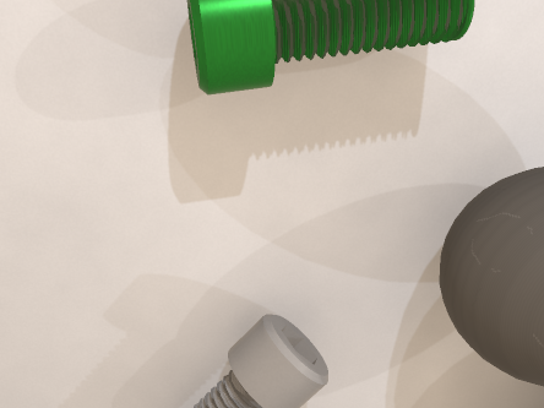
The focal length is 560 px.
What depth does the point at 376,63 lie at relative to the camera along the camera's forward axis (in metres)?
0.180

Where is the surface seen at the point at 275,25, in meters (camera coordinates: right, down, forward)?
(0.000, -0.045, 0.146)

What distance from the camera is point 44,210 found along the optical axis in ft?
0.580

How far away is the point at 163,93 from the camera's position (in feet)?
0.562

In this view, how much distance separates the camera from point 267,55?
14.3cm

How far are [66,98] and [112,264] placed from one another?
57mm

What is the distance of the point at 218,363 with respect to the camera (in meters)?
0.209

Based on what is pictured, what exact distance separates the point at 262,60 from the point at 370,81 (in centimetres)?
5.0

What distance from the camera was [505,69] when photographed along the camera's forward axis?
0.619ft

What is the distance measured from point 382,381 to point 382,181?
0.275 feet

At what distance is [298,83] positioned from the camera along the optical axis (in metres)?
0.178

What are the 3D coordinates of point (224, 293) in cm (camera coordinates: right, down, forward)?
(-1.7, 3.2, 19.9)

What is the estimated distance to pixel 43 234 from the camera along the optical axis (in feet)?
0.589

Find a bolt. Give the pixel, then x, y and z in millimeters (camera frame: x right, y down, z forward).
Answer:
[233,403], at (-13, 69, 190)
